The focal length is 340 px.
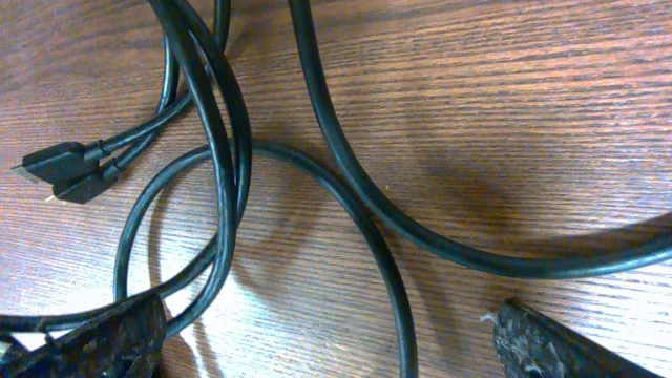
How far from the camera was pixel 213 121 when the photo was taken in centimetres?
9.8

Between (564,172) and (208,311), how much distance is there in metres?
0.14

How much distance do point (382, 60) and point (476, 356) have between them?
9.8 centimetres

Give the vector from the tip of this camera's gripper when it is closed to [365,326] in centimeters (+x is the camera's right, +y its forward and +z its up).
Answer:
(1.2, 2.3, -1.3)

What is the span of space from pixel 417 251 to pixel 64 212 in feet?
0.62

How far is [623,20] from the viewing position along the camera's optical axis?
3.39 inches

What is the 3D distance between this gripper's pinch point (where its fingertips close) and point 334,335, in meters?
0.03

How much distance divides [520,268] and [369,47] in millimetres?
82

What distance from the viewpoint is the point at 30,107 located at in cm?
19.2

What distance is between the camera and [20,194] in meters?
0.20

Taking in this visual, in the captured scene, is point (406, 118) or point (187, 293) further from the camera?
point (187, 293)

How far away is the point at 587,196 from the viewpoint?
0.09m

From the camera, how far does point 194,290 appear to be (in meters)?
0.15

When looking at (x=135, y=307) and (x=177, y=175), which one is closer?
(x=135, y=307)

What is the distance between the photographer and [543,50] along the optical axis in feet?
0.30

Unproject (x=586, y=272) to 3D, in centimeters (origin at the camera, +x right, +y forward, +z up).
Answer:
(6.7, 9.0, -2.2)

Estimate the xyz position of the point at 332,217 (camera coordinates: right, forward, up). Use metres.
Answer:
(0.000, 0.121, -0.011)

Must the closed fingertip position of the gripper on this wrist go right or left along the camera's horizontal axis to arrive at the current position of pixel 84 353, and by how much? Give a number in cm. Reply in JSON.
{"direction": "left", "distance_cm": 4.8}

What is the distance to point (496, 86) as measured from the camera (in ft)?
0.32

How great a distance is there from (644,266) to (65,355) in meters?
0.13

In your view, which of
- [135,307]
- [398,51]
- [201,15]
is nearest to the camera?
[135,307]

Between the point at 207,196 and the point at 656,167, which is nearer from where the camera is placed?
the point at 656,167

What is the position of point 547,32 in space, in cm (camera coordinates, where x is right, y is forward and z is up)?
(5.9, 9.2, 4.3)

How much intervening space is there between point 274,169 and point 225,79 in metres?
0.04

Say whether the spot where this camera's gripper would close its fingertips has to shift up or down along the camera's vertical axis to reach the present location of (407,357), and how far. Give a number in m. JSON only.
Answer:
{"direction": "down", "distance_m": 0.019}

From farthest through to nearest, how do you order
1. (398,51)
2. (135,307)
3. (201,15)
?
1. (201,15)
2. (398,51)
3. (135,307)

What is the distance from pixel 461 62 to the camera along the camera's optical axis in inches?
4.00
